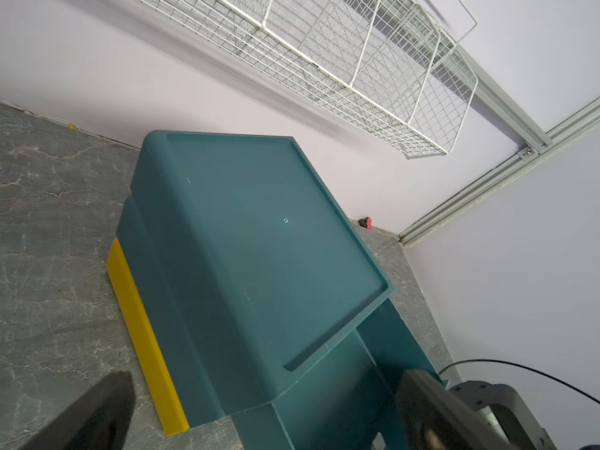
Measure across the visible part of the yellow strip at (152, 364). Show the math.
Actual size ≈ 19.8 cm
Edges: (110, 249), (178, 432)
Apparent size = √((178 − 110)² + (432 − 249)²) = 195 px
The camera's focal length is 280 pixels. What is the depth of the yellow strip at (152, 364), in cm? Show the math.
Distance = focal length × actual size / apparent size = 280 × 19.8 / 195 = 28.4 cm
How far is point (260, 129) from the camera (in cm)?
55.3
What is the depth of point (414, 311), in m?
0.711
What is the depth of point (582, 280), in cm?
58.4
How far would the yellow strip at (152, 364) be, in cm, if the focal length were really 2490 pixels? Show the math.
Distance = focal length × actual size / apparent size = 2490 × 19.8 / 195 = 252.8 cm
